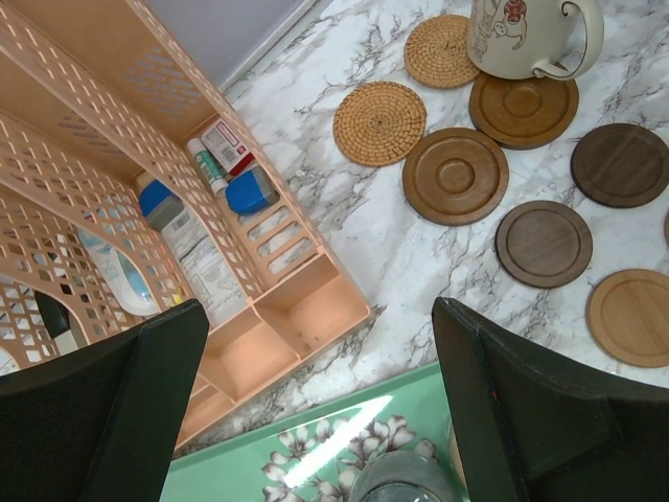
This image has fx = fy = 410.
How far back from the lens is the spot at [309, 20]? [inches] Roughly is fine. Depth: 21 in.
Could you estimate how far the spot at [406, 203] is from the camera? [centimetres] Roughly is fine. Close to 45 cm.
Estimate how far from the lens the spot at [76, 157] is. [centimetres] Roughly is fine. Roughly 44 cm.
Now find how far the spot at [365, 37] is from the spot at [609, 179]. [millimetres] Somewhere around 324 mm.
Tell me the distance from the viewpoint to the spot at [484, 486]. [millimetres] 100 mm or so.
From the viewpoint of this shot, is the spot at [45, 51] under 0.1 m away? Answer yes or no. no
